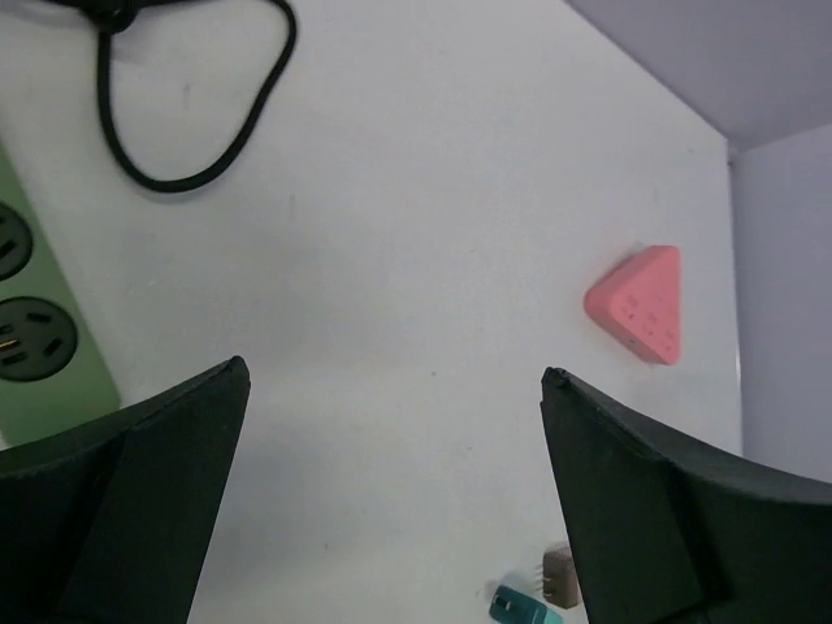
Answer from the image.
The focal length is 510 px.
> When adding a border on one side to centre the green power strip, which side is left without a border, right or left?
right
> A crop window starts centred on the image; to move it farther from the pink plug, should it slide left or right?
left
> Does nudging the pink plug on its left side, as the camera sees it, move it closer or farther, relative to the green power strip?
farther
> If pixel size alone were used to judge real size, would that method underestimate or overestimate the green power strip relative to the pink plug?
overestimate
